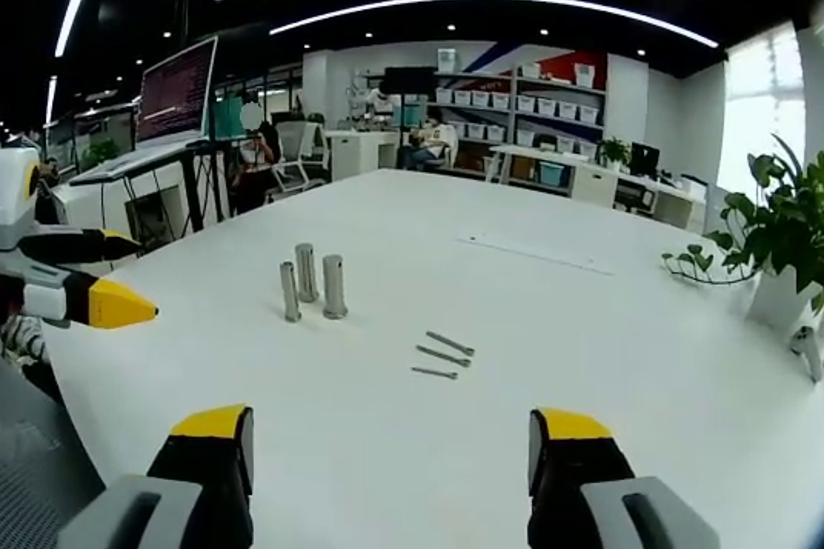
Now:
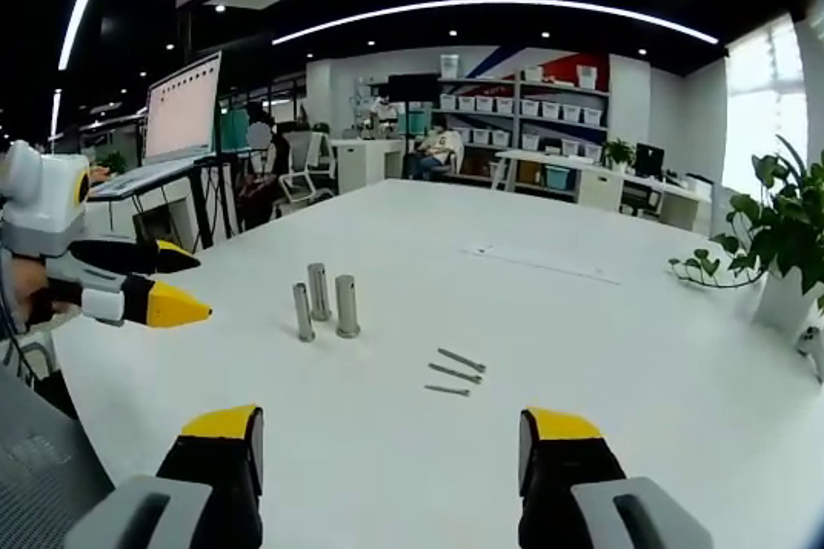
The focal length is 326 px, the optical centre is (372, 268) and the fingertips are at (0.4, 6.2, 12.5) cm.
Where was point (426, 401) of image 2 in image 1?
[415, 384]
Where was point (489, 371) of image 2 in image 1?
[477, 354]
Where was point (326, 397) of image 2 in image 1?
[313, 378]
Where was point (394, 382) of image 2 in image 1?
[381, 364]
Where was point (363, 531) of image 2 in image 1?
[352, 518]
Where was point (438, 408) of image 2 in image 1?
[428, 392]
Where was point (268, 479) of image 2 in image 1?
[257, 478]
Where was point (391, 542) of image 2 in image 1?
[379, 530]
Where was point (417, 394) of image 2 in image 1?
[405, 377]
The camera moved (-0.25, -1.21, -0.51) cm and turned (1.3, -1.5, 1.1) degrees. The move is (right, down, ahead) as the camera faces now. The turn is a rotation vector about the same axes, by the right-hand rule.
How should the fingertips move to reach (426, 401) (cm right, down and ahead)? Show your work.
Match in image 1: (415, 384)
Lens distortion: small
Corrected for the turn = (415, 384) rotated by (-1.3, 1.5, -1.1) degrees = (426, 392)
Disparity in y = 392 - 401 = -9 px, too small to triangulate
Depth: about 25.7 cm
Right of the camera: about 4.5 cm
Down from the camera: about 11.2 cm
From the fingertips = (right, down, depth) - fingertips = (4.5, 11.2, 25.7) - (0.4, 6.2, 12.5) = (4.1, 5.0, 13.2) cm
Between the fingers? no
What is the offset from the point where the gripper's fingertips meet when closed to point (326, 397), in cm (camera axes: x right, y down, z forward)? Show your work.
Match in image 1: (313, 378)
Lens distortion: too large to triangulate
Depth: about 26.3 cm
Right of the camera: about -4.0 cm
Down from the camera: about 11.1 cm
From the fingertips = (right, down, depth) - fingertips = (-4.0, 11.1, 26.3) - (0.4, 6.2, 12.5) = (-4.4, 4.9, 13.8) cm
Between the fingers? no
